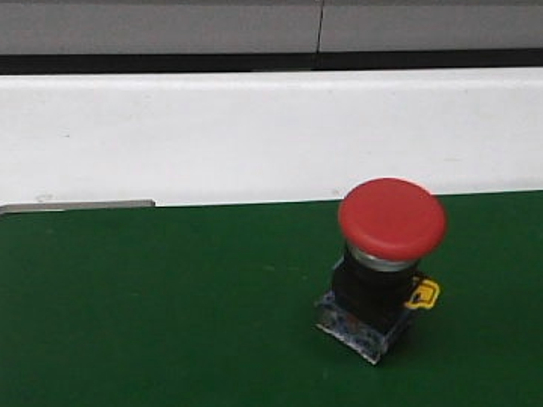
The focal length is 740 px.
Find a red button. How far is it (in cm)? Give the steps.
Pixel: (391, 219)
Endpoints: (338, 219), (444, 219)
Apparent span = 444 - 338 = 106 px
Actual span ≈ 3.8 cm
Depth = focal length · actual span / apparent span = 740 · 3.8 / 106 = 26.5 cm
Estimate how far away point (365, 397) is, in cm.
30.8
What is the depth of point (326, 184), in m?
0.471
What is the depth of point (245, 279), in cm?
34.1
